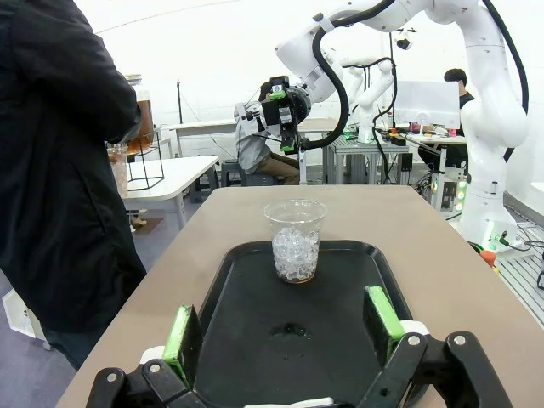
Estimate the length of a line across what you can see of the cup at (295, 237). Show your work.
Physical size: about 12.6 cm
Opposite edges: (295, 200), (295, 283)
Size in pixels = 283 - 200 = 83 px
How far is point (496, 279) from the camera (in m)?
0.401
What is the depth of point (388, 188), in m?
0.836
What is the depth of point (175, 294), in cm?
43.6
